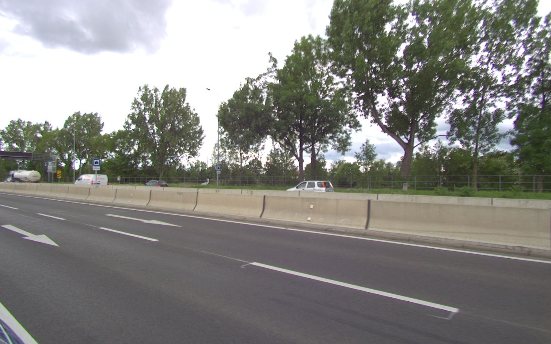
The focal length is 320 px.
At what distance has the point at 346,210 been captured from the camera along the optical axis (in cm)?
865

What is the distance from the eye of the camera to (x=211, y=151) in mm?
53531

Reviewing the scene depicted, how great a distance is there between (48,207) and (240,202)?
1059 cm

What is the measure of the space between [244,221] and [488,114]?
25615 mm

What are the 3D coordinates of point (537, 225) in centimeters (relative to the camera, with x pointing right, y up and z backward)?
(491, -99, -630)

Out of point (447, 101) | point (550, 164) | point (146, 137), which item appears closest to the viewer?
point (550, 164)

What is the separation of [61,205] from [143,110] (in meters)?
40.7

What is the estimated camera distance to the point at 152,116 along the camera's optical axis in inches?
2098

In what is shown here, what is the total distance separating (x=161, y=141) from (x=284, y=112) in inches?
1341

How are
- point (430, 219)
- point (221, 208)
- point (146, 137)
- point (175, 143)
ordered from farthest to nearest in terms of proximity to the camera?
point (146, 137), point (175, 143), point (221, 208), point (430, 219)

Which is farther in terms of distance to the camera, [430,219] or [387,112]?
[387,112]

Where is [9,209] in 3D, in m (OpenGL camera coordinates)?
(-12.47, -1.70, -14.39)

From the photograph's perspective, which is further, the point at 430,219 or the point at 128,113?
the point at 128,113

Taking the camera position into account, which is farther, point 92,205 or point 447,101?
point 447,101

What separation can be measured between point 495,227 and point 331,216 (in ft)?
11.9

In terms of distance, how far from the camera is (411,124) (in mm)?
31695

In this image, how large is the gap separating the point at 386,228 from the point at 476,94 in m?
31.3

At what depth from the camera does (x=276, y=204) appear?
33.2ft

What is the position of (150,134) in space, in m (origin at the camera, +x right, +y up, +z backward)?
(-21.63, 6.24, -54.40)

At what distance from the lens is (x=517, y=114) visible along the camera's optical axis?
1059 inches

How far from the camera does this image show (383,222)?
8.04 m

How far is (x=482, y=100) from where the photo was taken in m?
27.3

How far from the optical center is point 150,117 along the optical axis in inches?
2089
